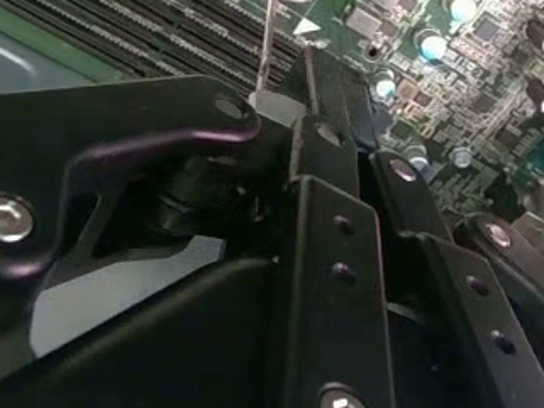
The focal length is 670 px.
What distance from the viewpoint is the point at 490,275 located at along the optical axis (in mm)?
99

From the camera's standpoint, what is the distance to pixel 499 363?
0.081 metres

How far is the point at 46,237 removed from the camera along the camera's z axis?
0.072 meters

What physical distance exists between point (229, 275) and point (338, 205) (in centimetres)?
2.0

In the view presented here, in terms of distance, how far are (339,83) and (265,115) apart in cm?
2.9

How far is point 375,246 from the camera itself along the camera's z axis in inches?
3.64

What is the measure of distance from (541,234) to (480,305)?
0.152 meters

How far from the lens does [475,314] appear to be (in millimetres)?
88

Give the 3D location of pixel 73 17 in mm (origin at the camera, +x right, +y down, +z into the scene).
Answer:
(-63, -60, 209)

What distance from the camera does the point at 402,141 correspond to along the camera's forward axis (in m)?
0.238

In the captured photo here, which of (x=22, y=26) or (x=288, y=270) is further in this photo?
(x=22, y=26)

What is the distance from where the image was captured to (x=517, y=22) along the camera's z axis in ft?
0.695

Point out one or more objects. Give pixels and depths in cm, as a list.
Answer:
- thin metal lever [266, 33]: 21.1 cm

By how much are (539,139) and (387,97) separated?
0.061 metres

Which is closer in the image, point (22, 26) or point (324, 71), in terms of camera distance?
point (324, 71)

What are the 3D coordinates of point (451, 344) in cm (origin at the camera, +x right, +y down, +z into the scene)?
(2.2, 1.7, 8.6)

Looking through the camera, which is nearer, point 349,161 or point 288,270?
point 288,270

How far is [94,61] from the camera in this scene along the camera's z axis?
219 millimetres
